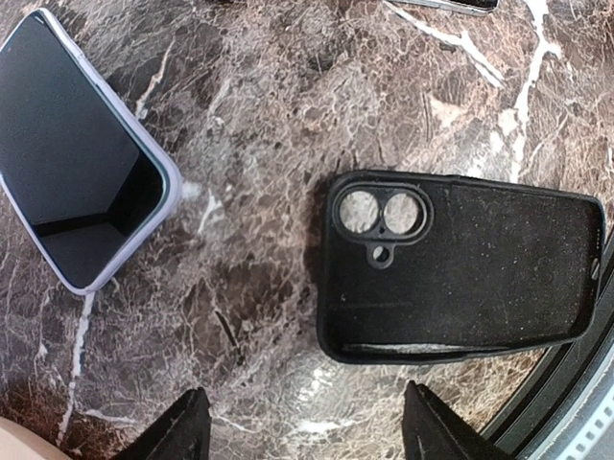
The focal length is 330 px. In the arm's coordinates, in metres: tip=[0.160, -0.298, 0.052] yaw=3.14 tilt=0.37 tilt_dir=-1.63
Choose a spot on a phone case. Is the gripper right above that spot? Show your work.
Phone case: at (493, 270)
Spot straight below the gripper: (303, 353)
Gap right in the image ≈ 0.086 m
Gap up in the image ≈ 0.033 m
Image right, in the arm's axes = (cos(yaw), sin(yaw)) = (cos(3.14), sin(3.14)) = (-1.000, 0.002)
Image up, in the arm's axes = (-sin(yaw), cos(yaw)) = (-0.002, -1.000)
Move = gap right × image right + gap up × image up = 0.086 × (-1.000, 0.002) + 0.033 × (-0.002, -1.000) = (-0.086, -0.033) m
Goal = tip + move = (0.160, -0.298) + (-0.086, -0.033) = (0.074, -0.331) m
Length of the move = √((-0.086)² + (-0.033)²) = 0.092 m
Lined up (within 0.02 m)? 0.092 ≥ 0.02, so no
